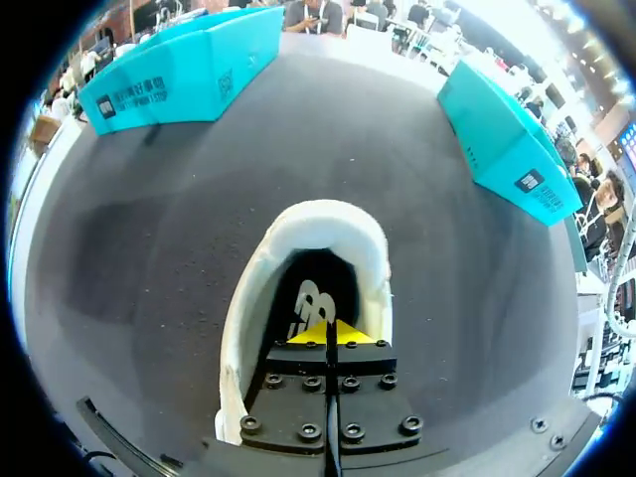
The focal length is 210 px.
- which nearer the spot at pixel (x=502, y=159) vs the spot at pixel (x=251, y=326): the spot at pixel (x=251, y=326)
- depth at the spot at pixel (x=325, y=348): 8.1 cm
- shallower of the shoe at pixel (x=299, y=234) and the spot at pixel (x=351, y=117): the shoe at pixel (x=299, y=234)
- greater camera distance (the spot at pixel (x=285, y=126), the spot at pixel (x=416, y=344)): the spot at pixel (x=285, y=126)
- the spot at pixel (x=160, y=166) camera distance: 18.5 cm
